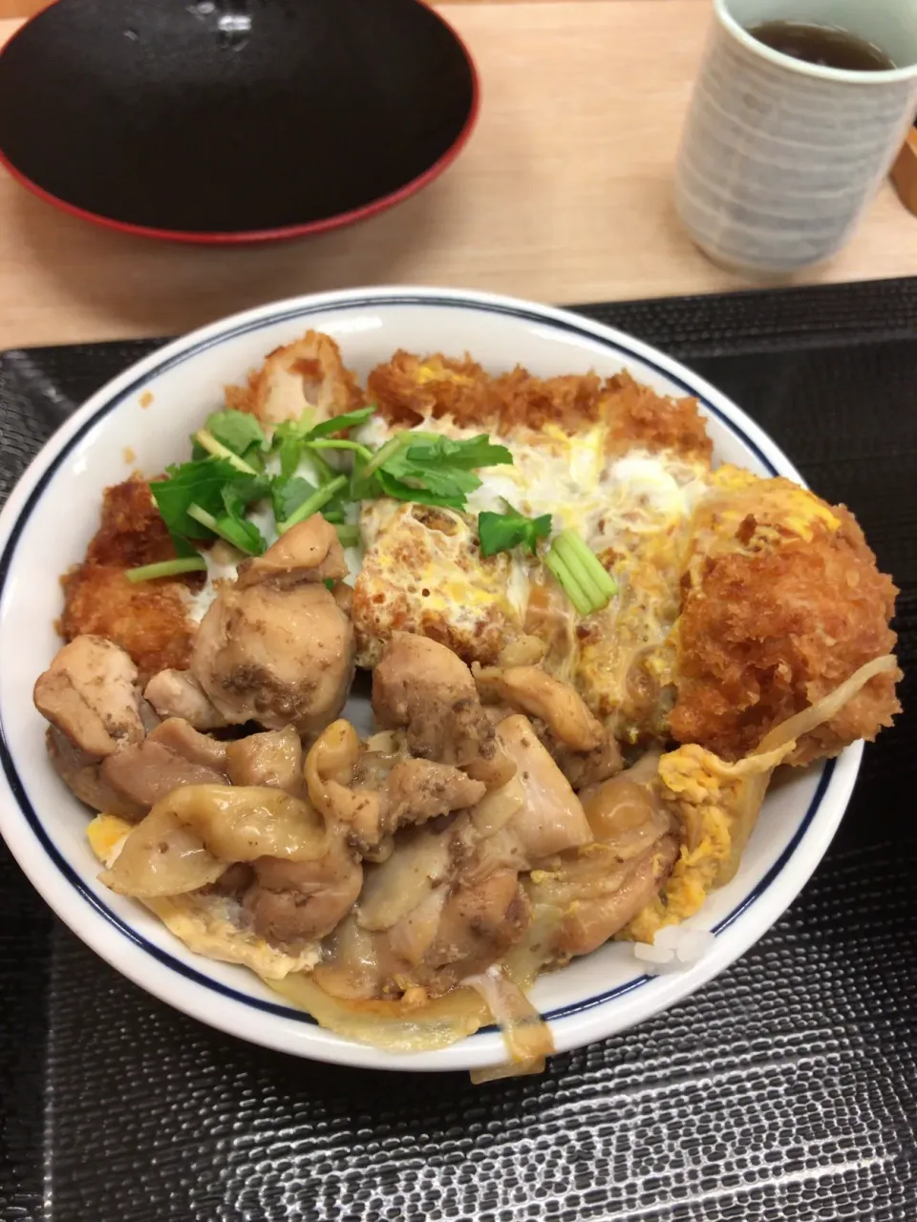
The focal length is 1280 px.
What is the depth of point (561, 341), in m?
0.306
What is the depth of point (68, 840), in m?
0.237
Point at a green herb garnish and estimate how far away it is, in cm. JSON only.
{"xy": [429, 468], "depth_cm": 27.4}
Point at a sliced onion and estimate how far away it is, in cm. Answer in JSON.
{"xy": [782, 749], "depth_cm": 24.3}
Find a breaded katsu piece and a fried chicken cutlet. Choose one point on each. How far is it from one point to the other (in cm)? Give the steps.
Breaded katsu piece: at (536, 404), depth ≈ 29.2 cm
Fried chicken cutlet: at (118, 597), depth ≈ 27.1 cm
Offset across the image ≈ 10.0 cm
Depth offset = 29.2 - 27.1 = 2.1 cm
Distance = √(offset across the image² + depth offset²) = √(10.0² + 2.1²) = 10.2 cm
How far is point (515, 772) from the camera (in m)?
0.235
